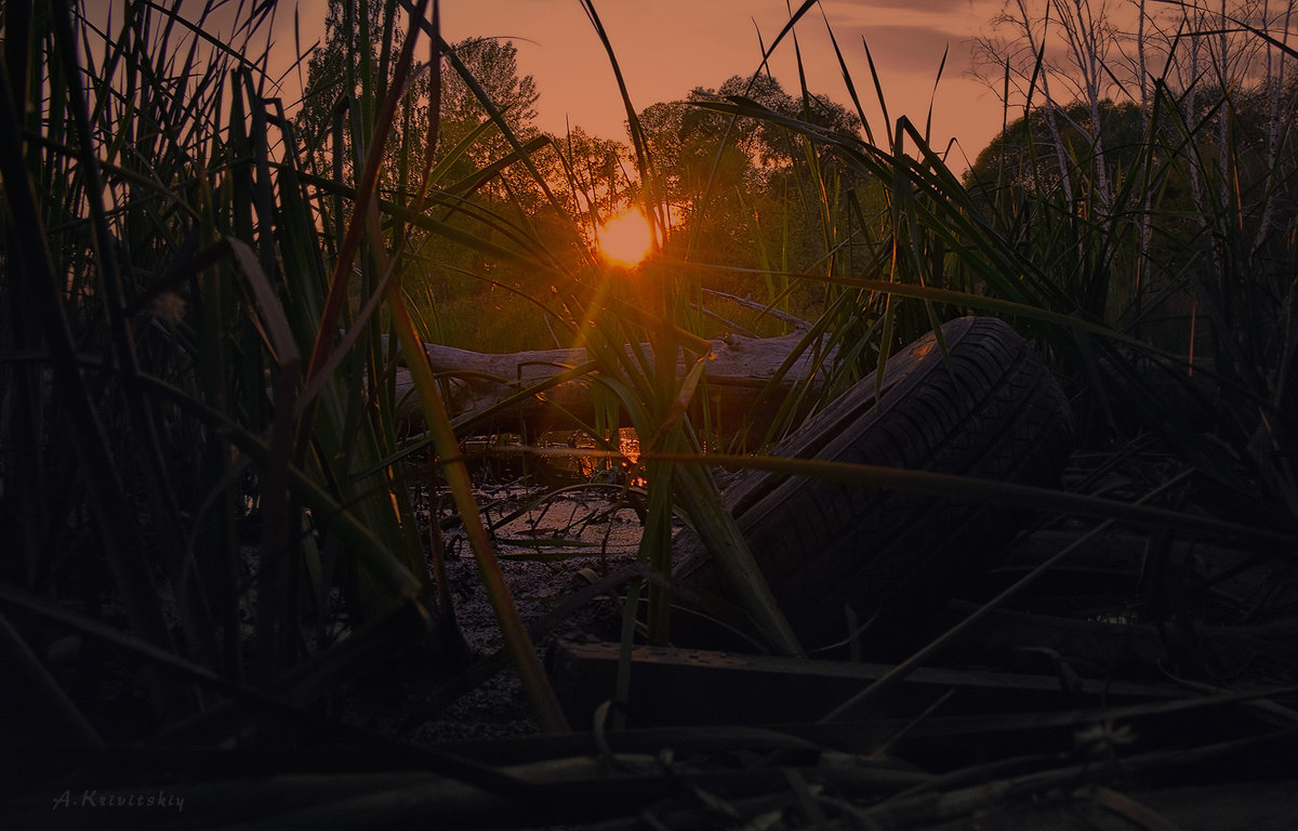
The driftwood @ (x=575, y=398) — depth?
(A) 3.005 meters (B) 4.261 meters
A
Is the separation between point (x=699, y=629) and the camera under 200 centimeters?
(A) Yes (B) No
A
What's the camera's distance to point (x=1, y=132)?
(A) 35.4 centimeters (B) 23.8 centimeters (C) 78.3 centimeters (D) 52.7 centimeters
C
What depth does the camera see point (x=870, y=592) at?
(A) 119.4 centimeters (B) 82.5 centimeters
A
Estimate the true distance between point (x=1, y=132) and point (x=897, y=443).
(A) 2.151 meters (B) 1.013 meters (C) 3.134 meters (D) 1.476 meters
B
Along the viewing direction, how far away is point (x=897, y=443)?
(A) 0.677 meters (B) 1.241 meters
B
